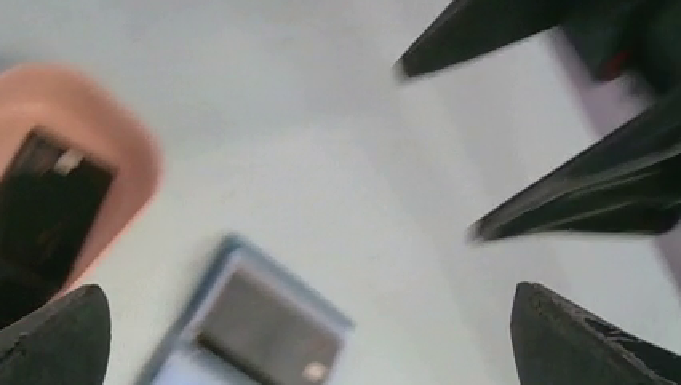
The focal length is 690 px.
[INFO] the spot at (542, 275) camera depth: 0.617m.
[INFO] farther from viewpoint the pink tray located at (130, 134) vs the spot at (283, 243): The spot at (283, 243).
[INFO] farthest of the spot at (195, 371) and the spot at (141, 106): The spot at (141, 106).
[INFO] 3D distance between the pink tray located at (130, 134) and the spot at (542, 275): 0.391m.
